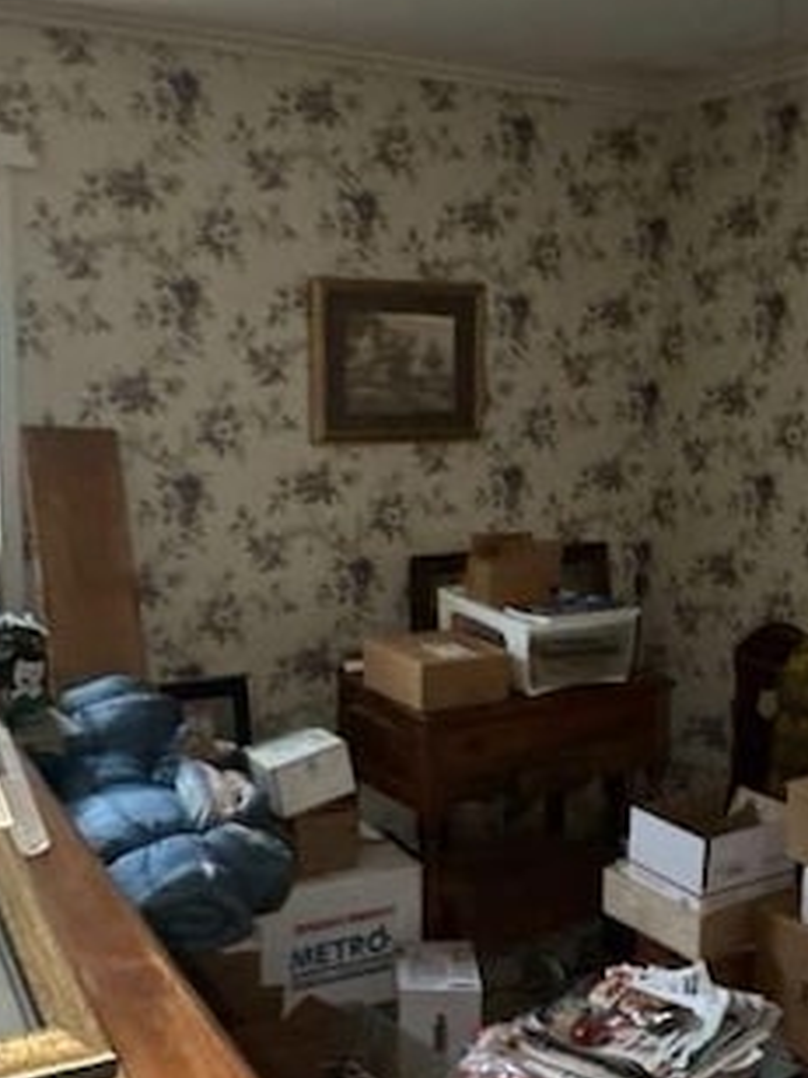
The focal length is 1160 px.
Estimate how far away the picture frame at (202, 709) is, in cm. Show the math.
Endpoints: (159, 688), (250, 688)
Actual span ≈ 24.6 cm
Span in the image = 250 - 159 = 91 px
Depth = focal length · actual span / span in the image = 1160 · 24.6 / 91 = 313.6 cm
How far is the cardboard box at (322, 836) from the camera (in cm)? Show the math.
Endpoints: (286, 839), (360, 815)
Actual span ≈ 18.6 cm
Span in the image = √((360 - 286)² + (839 - 815)²) = 78 px
Depth = focal length · actual span / span in the image = 1160 · 18.6 / 78 = 276.6 cm
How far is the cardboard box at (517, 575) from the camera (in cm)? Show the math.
Endpoints: (464, 572), (561, 571)
Actual span ≈ 26.2 cm
Span in the image = √((561 - 464)² + (572 - 571)²) = 97 px
Depth = focal length · actual span / span in the image = 1160 · 26.2 / 97 = 313.3 cm
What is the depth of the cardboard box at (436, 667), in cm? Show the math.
Endpoints: (362, 677), (512, 669)
Actual span ≈ 38.3 cm
Span in the image = √((512 - 362)² + (677 - 669)²) = 150 px
Depth = focal length · actual span / span in the image = 1160 · 38.3 / 150 = 296.2 cm
